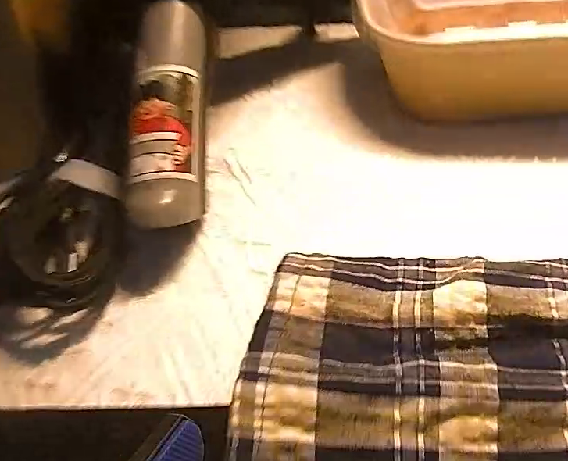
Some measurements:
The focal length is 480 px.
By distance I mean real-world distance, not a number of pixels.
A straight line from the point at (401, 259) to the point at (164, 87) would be 111 mm long.
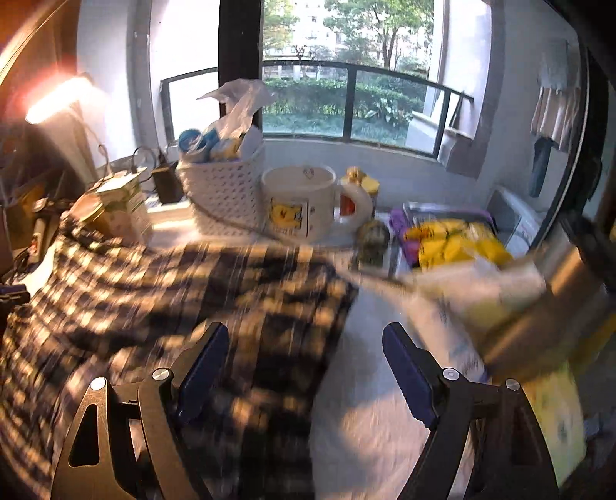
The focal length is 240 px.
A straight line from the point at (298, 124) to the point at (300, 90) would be 289 mm long.
